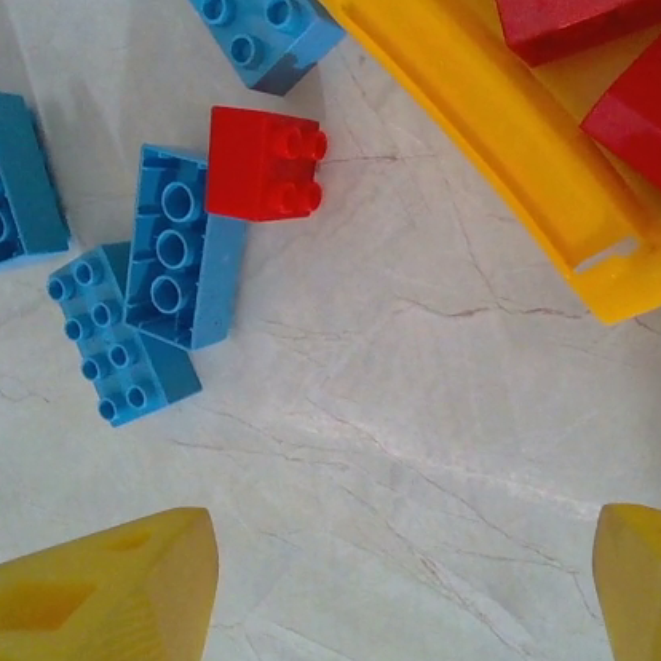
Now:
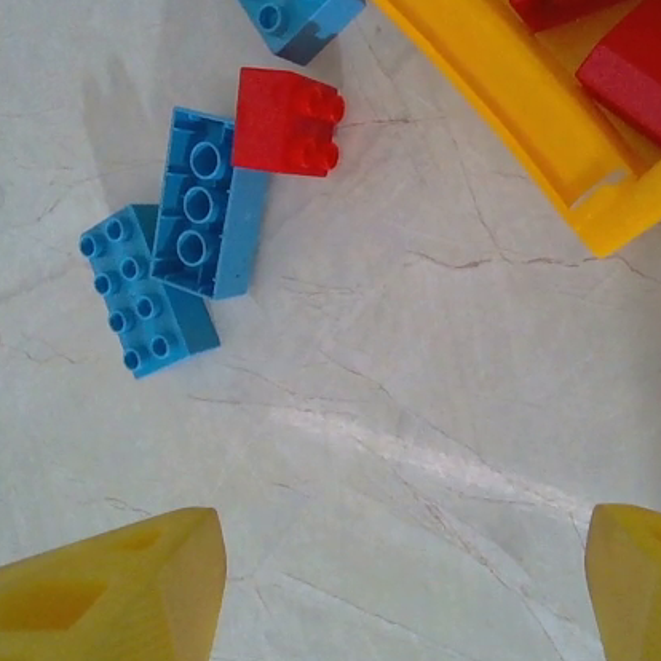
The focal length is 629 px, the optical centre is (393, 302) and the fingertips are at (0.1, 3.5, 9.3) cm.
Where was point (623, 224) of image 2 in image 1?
[634, 296]
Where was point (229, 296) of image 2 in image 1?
[208, 344]
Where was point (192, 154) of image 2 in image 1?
[163, 194]
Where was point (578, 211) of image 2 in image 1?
[583, 276]
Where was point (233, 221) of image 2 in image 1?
[210, 267]
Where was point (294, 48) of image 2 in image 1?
[270, 81]
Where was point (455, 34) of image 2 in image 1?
[446, 80]
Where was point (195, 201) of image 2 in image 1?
[168, 245]
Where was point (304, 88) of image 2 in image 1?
[281, 128]
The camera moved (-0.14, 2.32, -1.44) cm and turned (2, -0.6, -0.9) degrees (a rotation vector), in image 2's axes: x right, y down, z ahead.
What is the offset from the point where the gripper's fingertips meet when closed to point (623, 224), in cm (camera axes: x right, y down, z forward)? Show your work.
Match in image 1: (634, 296)
Lens distortion: small
Without the rotation = (634, 296) rotated by (-2, 0.6, 0.9) degrees = (642, 322)
Shift in y = 322 - 224 = 98 px
Pixels from centre = 322 - 302 = 20 px
Depth = (focal length * move down - pixels from centre * move ahead) / shift = (629 * 2.32 - 20 * (-1.44)) / 98 = (1459.28 - (-28.8)) / 98 = 1488.08 / 98 = 15.2 cm
Right of the camera = (x - centre x) * depth / focal length = (623 - 393) * 15.2 / 629 = 5.6 cm
Down from the camera = (y - centre y) * depth / focal length = (224 - 302) * 15.2 / 629 = -1.9 cm
Offset = (right, down, depth) - fingertips = (5.6, -1.9, 15.2) - (0.1, 3.5, 9.3) = (5.5, -5.4, 5.9) cm
If I closed now, would that point be between the fingertips? no
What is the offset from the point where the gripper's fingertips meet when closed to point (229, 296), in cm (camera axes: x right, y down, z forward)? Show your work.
Match in image 1: (208, 344)
Lens distortion: small
Without the rotation = (208, 344) rotated by (-2, 0.6, 0.9) degrees = (214, 363)
Shift in y = 363 - 296 = 67 px
Pixels from centre = 363 - 302 = 61 px
Depth = (focal length * move down - pixels from centre * move ahead) / shift = (629 * 2.32 - 61 * (-1.44)) / 67 = (1459.28 - (-87.84)) / 67 = 1547.12 / 67 = 23.1 cm
Right of the camera = (x - centre x) * depth / focal length = (229 - 393) * 23.1 / 629 = -6.0 cm
Down from the camera = (y - centre y) * depth / focal length = (296 - 302) * 23.1 / 629 = -0.2 cm
Offset = (right, down, depth) - fingertips = (-6.0, -0.2, 23.1) - (0.1, 3.5, 9.3) = (-6.1, -3.7, 13.8) cm
If I closed now, would that point be between the fingertips? no
